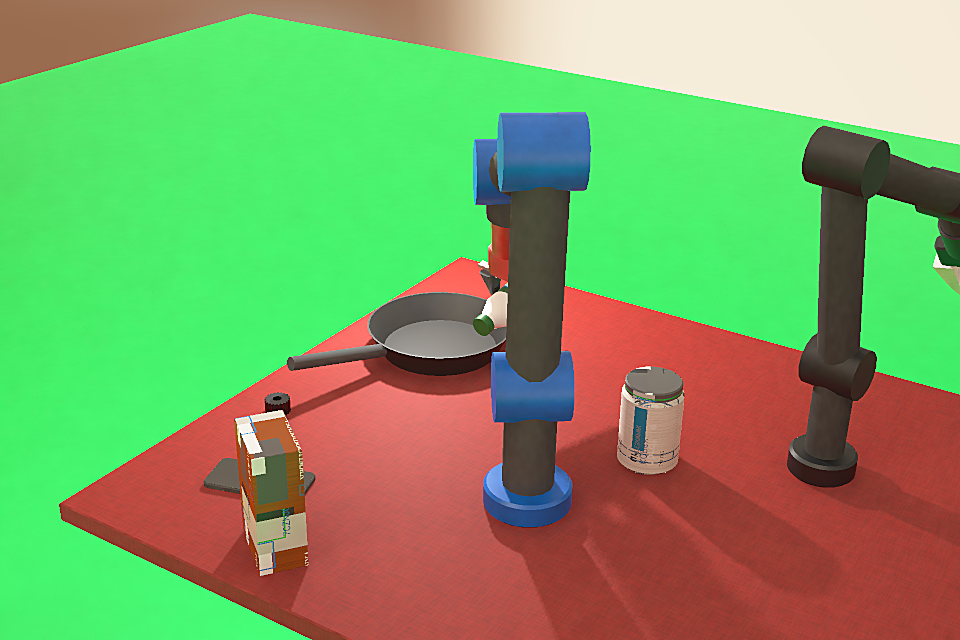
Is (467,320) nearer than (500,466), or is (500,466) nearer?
(500,466)

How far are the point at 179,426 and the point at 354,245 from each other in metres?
1.327

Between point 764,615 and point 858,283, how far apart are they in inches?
17.11

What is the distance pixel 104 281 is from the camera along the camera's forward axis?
4343mm

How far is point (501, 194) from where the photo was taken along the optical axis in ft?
5.642

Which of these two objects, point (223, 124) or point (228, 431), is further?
point (223, 124)

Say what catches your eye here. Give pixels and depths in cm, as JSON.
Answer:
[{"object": "jar", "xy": [650, 420], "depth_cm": 172.6}, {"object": "pan", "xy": [421, 336], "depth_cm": 212.6}]

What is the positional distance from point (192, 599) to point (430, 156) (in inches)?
119.13

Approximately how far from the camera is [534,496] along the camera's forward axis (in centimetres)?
166.1

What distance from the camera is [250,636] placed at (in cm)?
275.0

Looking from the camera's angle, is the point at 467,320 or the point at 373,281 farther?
the point at 373,281

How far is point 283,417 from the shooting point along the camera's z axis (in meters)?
1.567

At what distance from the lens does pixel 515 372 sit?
1.583 meters

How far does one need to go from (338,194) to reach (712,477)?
3.533 m

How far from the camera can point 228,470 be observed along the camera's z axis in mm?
1751

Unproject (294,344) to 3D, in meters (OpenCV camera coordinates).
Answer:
(-0.581, 0.077, 3.955)

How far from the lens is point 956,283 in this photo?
2078 millimetres

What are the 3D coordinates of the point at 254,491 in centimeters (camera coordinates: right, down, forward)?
(-26.8, 20.4, 150.3)
